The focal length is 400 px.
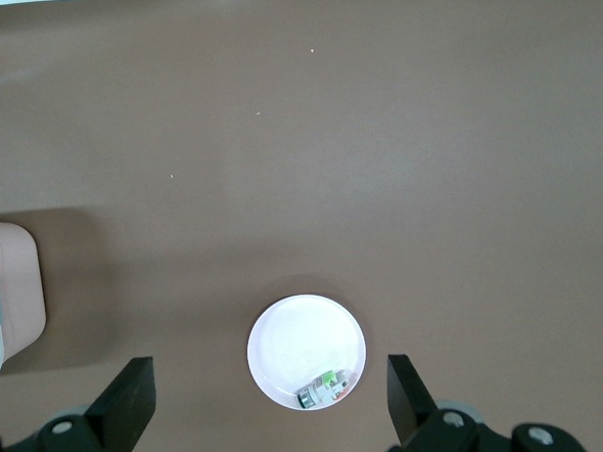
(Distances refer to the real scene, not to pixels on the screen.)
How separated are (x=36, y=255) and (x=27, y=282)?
0.057 metres

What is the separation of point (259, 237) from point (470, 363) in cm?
39.4

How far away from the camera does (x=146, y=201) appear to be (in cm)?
62.1

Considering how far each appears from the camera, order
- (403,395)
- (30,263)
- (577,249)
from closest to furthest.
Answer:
(403,395) < (30,263) < (577,249)

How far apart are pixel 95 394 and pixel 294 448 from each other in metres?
0.335

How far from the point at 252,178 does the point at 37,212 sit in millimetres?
349

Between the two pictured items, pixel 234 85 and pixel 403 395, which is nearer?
pixel 403 395

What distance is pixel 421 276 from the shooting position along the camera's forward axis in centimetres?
62.9

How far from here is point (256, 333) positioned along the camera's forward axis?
620 millimetres

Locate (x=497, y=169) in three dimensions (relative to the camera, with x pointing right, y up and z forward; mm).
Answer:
(307, 89, 620)

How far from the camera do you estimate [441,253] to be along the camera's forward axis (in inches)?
24.68

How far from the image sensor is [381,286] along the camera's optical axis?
24.79 inches

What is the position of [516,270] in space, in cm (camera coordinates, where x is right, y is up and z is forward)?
(34.1, -7.0, 62.9)

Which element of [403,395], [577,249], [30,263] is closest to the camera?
[403,395]

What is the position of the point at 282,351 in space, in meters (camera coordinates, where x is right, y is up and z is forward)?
(-0.030, -0.197, 0.625)

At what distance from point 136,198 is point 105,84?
18.6 cm

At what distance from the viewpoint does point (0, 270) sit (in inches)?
19.87

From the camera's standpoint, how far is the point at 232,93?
2.006ft

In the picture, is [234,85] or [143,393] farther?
[234,85]

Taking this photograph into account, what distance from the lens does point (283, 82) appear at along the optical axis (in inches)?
24.05

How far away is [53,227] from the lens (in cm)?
62.2

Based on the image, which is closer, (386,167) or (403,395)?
(403,395)

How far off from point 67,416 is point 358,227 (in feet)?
1.767
